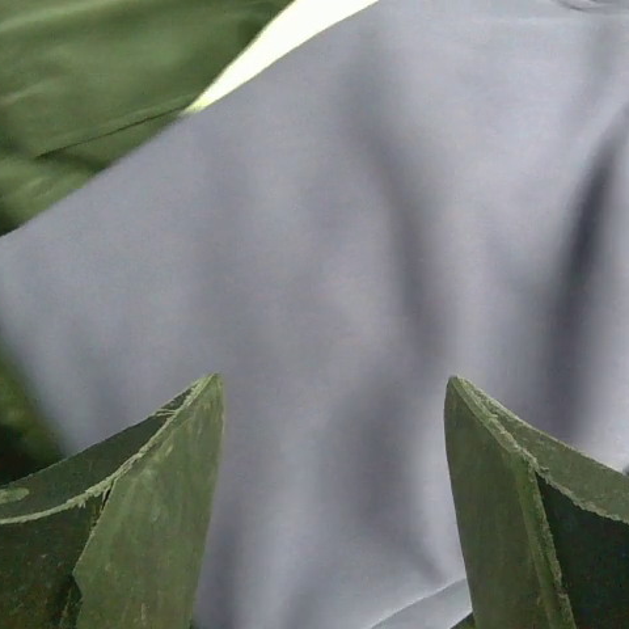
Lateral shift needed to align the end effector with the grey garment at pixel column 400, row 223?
right by 2.5 cm
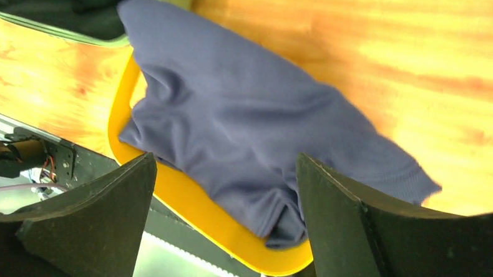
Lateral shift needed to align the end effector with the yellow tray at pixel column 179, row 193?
left by 5.9 cm
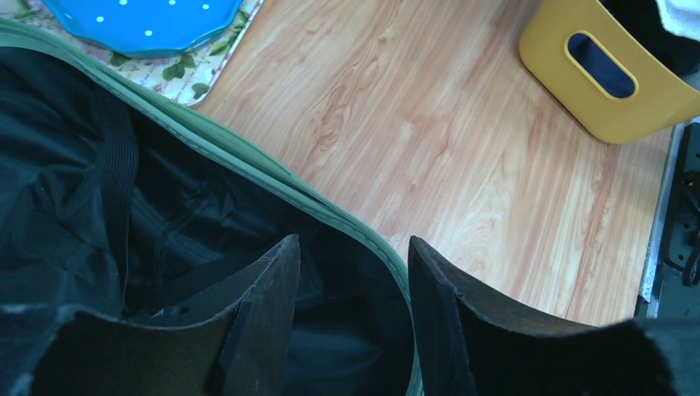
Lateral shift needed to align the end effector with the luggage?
left by 3.5 cm
